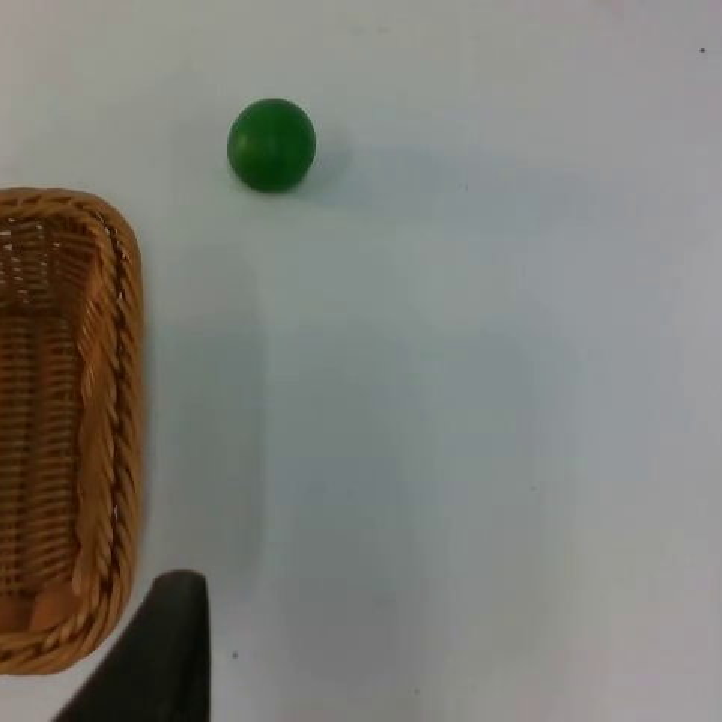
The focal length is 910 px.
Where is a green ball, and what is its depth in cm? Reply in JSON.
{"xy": [273, 145], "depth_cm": 43.1}
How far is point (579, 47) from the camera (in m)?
0.505
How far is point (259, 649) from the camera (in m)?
0.373
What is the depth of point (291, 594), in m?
0.383
